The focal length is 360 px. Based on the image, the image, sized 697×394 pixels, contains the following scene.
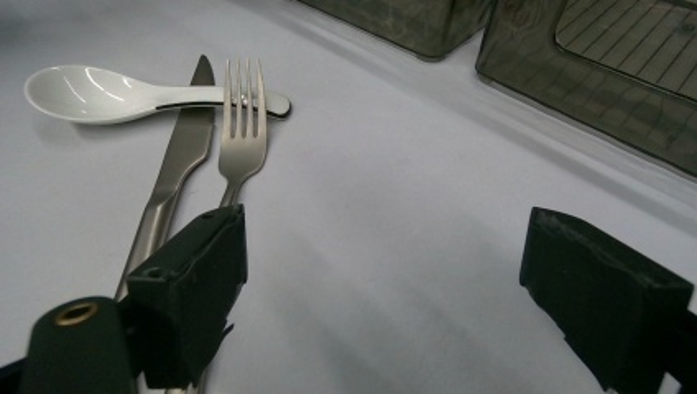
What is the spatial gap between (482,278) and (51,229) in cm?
18.2

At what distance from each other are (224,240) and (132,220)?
0.341 ft

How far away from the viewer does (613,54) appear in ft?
0.688

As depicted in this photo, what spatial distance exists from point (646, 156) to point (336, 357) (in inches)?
6.47

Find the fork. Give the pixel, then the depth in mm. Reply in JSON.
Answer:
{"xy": [242, 140], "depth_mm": 179}

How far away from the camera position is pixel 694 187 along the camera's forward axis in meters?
0.152

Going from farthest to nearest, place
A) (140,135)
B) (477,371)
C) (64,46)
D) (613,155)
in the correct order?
(64,46)
(140,135)
(613,155)
(477,371)

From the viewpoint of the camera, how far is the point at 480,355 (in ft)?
0.382

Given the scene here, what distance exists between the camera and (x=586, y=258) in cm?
6.8

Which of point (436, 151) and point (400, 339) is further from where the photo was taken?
point (436, 151)

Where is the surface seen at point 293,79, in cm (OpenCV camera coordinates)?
(-3.2, -7.0, 21.2)

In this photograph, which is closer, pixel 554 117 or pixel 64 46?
pixel 554 117

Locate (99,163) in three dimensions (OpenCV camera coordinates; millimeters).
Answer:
(-125, -17, 179)

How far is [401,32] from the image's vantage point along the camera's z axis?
0.215m

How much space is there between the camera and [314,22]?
25.0 centimetres

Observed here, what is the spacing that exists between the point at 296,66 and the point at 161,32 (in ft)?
0.379

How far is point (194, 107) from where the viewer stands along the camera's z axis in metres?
0.196

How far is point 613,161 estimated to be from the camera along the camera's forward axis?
0.533 feet
